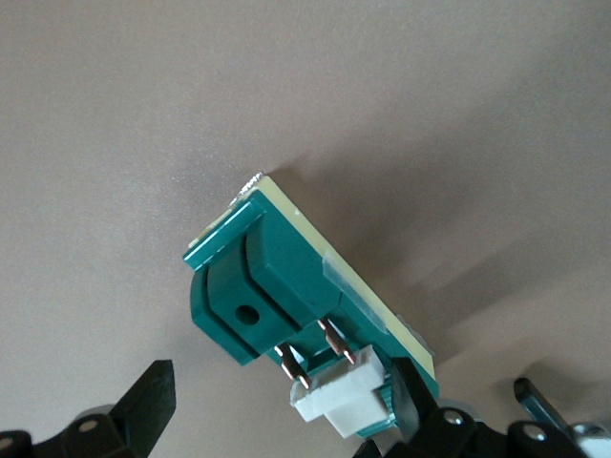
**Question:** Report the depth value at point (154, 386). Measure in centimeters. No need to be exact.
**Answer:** That's 13 cm.

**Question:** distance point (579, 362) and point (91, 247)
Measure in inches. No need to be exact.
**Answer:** Estimated: 10 in.

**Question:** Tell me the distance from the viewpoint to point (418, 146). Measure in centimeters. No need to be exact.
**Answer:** I'd say 14 cm.

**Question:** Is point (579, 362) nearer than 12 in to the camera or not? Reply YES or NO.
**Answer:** YES

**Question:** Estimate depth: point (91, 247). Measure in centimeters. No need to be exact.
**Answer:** That's 18 cm.

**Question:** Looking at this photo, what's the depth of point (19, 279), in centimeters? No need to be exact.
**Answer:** The depth is 20 cm.

